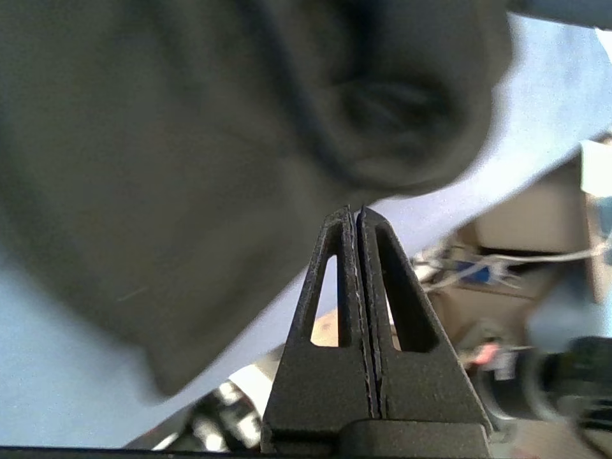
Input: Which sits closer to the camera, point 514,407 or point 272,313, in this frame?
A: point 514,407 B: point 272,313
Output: B
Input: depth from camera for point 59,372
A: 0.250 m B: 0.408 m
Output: A
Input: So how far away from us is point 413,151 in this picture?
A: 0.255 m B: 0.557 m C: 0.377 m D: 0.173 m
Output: A
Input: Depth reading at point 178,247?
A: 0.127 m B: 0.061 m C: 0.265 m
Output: C
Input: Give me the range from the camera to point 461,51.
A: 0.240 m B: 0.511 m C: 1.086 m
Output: A
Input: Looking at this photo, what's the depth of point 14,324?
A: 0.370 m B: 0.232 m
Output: B
